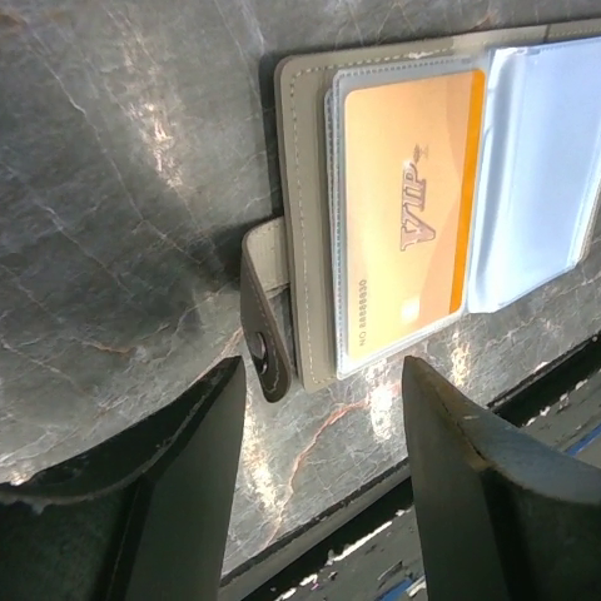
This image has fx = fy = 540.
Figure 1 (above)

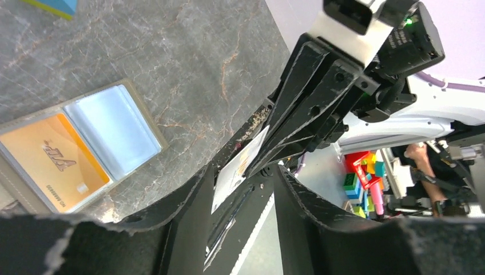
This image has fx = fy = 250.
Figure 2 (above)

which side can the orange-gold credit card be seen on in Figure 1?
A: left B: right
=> B
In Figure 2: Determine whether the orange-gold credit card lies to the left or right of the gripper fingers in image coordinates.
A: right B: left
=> B
